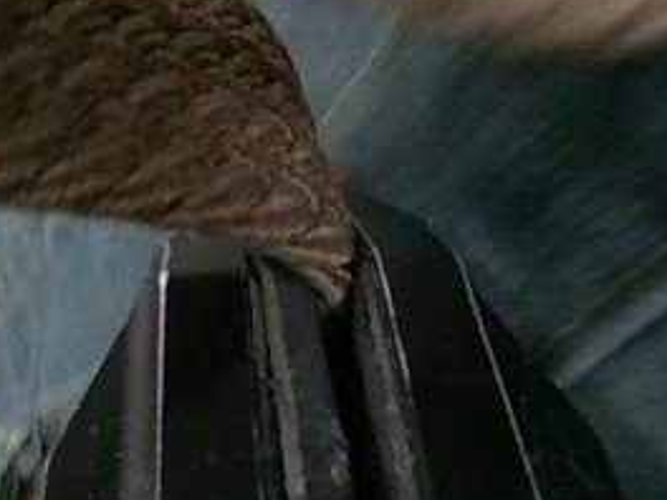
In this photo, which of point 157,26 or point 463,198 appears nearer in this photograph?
point 157,26

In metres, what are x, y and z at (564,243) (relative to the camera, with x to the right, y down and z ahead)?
(0.021, -0.001, 0.094)

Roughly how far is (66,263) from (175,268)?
128 millimetres

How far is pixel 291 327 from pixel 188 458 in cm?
1.2

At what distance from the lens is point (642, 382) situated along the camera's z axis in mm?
89

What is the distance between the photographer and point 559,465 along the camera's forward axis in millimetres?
64

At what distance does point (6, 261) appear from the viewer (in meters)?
0.21

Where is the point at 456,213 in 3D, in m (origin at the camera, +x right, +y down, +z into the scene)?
(0.012, -0.004, 0.100)

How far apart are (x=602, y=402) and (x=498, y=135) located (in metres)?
0.03

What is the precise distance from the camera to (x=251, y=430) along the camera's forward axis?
0.06m

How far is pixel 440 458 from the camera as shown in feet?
0.20

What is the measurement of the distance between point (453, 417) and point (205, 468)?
1.6 centimetres

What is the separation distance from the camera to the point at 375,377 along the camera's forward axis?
0.216 feet

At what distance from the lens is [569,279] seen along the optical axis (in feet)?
0.31

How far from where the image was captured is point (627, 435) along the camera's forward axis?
0.292ft

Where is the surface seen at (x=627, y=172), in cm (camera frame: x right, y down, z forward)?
(2.6, -0.7, 8.9)

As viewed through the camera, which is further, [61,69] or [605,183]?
[605,183]

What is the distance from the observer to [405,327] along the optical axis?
0.219 feet

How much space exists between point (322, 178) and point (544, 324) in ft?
0.11
